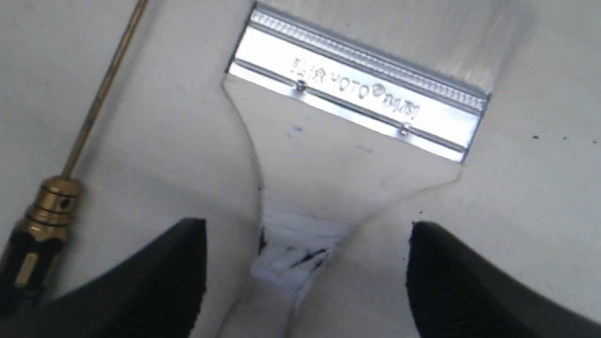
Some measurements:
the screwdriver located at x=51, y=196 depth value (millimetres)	149
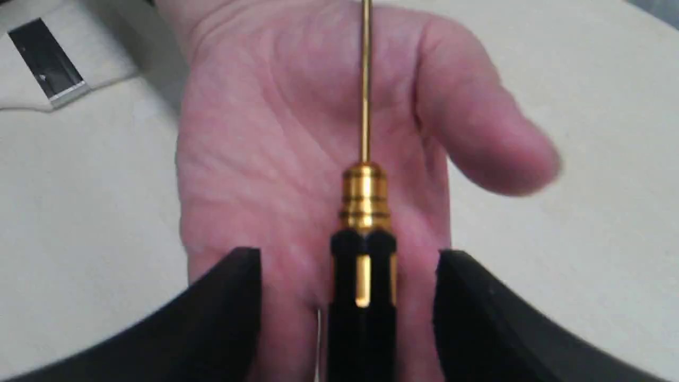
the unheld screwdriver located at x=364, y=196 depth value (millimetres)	119
